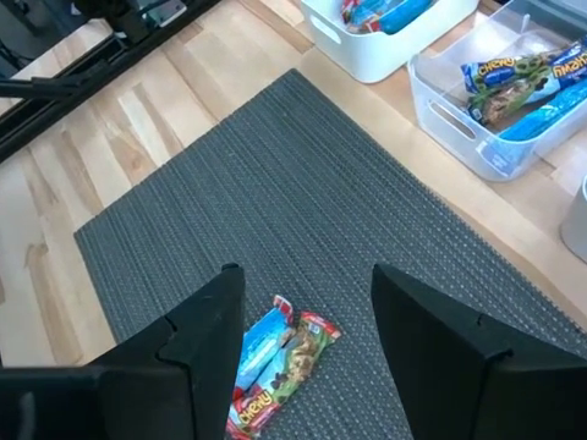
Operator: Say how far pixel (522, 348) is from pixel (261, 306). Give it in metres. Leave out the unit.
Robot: 0.343
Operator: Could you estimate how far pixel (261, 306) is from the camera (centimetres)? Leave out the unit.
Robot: 39.5
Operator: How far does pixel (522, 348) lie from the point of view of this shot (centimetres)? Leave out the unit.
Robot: 6.5
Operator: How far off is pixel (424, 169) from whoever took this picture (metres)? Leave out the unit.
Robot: 0.411
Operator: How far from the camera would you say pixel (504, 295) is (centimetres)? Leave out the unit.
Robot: 34.4
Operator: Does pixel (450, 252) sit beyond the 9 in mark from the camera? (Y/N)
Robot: Y.
